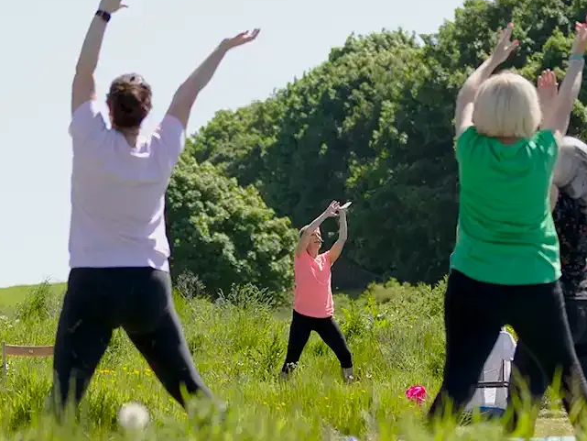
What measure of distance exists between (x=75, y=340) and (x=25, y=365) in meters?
5.73

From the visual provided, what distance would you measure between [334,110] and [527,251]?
5744 centimetres

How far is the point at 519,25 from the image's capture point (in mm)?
48218

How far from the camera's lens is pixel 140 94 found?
5.67 meters

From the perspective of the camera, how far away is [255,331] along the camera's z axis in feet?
51.9

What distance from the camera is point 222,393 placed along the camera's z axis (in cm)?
844

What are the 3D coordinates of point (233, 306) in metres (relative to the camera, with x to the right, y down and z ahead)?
(-0.78, 1.13, 18.08)

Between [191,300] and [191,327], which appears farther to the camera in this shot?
[191,300]

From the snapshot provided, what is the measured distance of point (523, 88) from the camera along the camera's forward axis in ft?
18.3

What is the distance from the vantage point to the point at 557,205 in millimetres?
6676

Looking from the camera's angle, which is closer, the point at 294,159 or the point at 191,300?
the point at 191,300

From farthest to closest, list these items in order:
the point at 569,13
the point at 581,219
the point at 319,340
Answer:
the point at 569,13, the point at 319,340, the point at 581,219

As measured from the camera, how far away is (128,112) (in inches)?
222

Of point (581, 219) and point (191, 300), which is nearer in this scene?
point (581, 219)

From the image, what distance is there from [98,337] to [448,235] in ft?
145

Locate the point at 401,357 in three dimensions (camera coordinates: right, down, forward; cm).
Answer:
(109, 137, 1386)

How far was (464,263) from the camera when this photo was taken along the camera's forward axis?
558 cm

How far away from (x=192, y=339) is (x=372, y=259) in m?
38.9

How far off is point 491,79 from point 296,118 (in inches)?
2324

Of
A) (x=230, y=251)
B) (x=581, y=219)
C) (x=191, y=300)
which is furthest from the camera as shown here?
(x=230, y=251)

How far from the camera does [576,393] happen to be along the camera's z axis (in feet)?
18.1

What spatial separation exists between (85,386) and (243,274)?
2256 inches

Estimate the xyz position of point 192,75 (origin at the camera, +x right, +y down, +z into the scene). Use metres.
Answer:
(-0.42, -0.60, 5.72)
